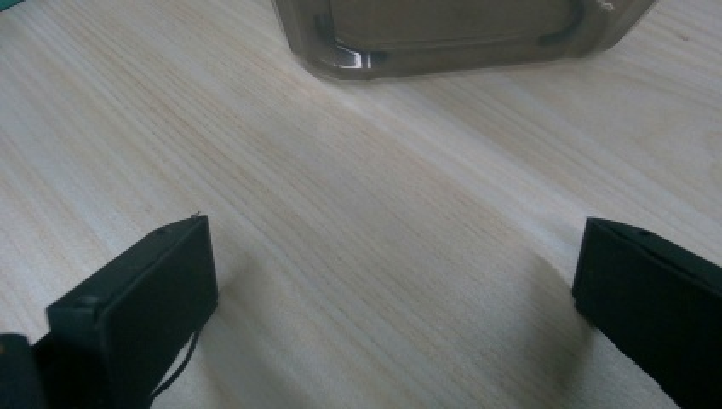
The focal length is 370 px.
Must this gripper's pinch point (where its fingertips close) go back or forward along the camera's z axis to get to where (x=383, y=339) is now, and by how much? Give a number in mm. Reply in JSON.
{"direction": "back", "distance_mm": 19}

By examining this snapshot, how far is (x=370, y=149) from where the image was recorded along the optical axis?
119mm

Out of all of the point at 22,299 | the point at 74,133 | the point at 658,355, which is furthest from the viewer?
the point at 74,133

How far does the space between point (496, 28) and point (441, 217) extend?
0.084 metres

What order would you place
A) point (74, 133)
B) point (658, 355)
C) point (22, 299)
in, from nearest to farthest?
point (658, 355), point (22, 299), point (74, 133)

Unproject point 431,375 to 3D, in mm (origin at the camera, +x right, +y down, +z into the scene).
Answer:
(17, 42, 90)

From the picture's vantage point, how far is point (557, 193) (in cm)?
11.1

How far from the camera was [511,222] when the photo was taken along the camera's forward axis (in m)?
0.107

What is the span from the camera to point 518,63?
13.5 cm

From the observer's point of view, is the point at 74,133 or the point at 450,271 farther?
the point at 74,133

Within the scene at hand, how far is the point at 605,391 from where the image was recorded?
0.288 feet

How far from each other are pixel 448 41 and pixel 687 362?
0.119 meters

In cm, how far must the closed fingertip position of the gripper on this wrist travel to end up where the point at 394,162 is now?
2.0

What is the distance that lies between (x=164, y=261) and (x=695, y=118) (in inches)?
6.44

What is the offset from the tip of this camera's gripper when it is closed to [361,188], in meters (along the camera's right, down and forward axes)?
(-0.008, -0.011, 0.000)

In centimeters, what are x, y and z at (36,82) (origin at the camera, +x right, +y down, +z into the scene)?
(-11.6, -4.4, 13.2)

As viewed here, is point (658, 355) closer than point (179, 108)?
Yes

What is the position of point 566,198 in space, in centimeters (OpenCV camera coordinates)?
(6.2, -0.2, 11.1)

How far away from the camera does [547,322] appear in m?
0.095

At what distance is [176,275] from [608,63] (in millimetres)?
157

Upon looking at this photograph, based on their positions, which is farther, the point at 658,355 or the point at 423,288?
the point at 423,288

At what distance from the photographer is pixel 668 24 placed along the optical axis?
5.70 inches

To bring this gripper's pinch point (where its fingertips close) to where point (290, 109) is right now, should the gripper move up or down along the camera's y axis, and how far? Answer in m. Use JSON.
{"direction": "up", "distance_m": 0.039}

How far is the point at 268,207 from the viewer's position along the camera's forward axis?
0.360ft

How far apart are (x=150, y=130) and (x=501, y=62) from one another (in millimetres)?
125

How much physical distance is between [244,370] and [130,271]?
0.141 feet

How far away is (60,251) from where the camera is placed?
0.341 feet
